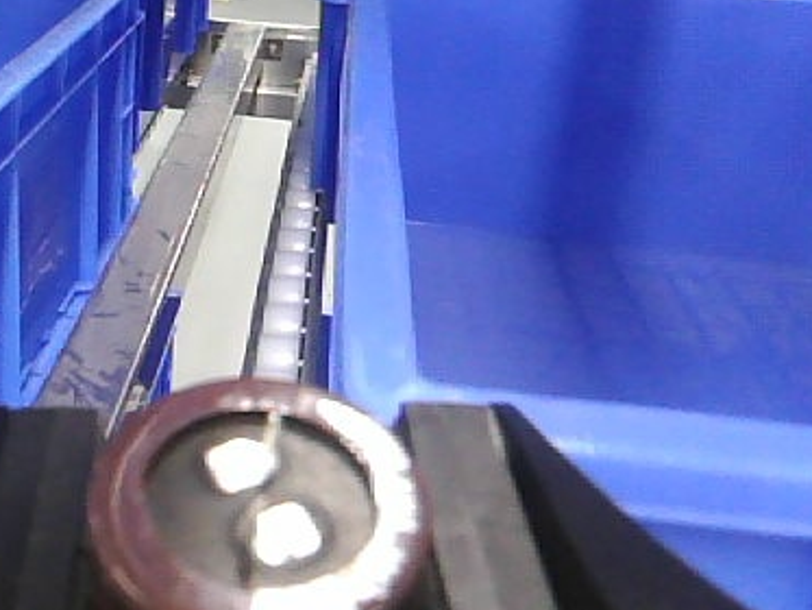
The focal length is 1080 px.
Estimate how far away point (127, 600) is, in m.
0.077
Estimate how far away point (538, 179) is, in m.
0.667
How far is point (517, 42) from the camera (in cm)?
63.8
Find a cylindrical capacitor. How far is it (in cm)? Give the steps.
Position in the image: (257, 519)
Edge pixels: (94, 565), (421, 565)
Apparent span = 421 - 94 = 327 px
True span: about 2.4 cm
Depth = focal length * true span / apparent span = 1080 * 2.4 / 327 = 7.9 cm
